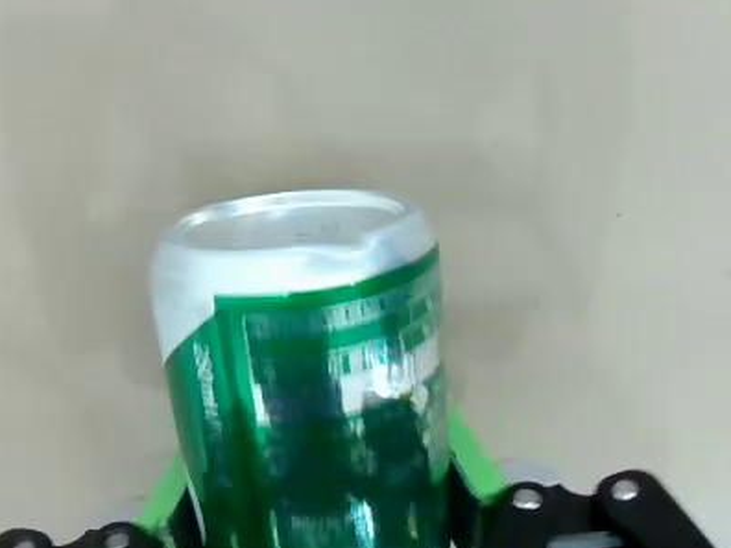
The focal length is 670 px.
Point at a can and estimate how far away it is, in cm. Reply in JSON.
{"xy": [298, 297], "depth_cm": 10.1}
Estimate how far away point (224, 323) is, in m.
0.104
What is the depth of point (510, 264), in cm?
15.1
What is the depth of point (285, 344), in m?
0.101
